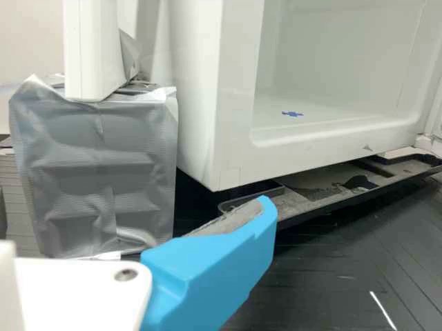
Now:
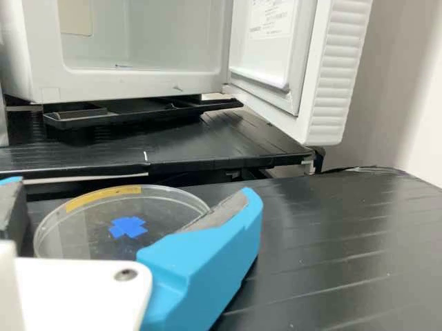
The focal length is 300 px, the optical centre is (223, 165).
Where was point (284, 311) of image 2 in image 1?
out of view
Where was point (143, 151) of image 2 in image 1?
[370, 287]
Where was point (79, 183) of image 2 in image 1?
out of view
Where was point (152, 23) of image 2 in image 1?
[312, 49]
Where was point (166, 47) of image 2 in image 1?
[329, 80]
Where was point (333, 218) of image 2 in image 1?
out of view
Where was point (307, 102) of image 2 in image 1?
out of view
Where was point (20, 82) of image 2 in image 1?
[192, 158]
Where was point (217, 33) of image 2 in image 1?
[424, 66]
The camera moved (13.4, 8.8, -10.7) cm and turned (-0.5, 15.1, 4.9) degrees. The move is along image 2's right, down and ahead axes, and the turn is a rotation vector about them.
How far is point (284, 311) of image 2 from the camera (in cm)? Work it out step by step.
Match in image 1: out of view, so can't triangulate
Depth by eye ≈ 12.9 cm
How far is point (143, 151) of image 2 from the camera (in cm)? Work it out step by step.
Match in image 1: (370, 287)
Lens distortion: small
Corrected for the turn = (370, 287) rotated by (0.5, -15.1, -4.9) degrees = (290, 265)
Parallax in x = 290 − 143 = 147 px
Pixels from centre = 290 − 223 = 67 px
Depth = (focal length × move right − pixels from centre × move ahead) / parallax = (300 × 13.4 − 67 × (-10.7)) / 147 = (4020 − (-716.9)) / 147 = 4736.9 / 147 = 32.2 cm
